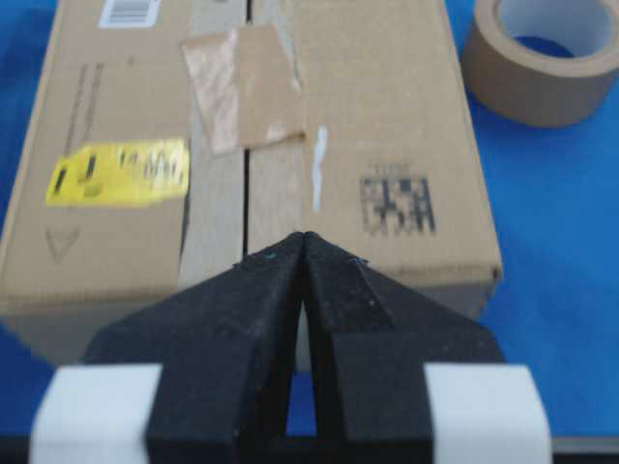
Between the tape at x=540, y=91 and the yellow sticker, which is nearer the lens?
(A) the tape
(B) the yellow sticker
B
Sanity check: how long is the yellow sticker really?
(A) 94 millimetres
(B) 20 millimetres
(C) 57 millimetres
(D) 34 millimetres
C
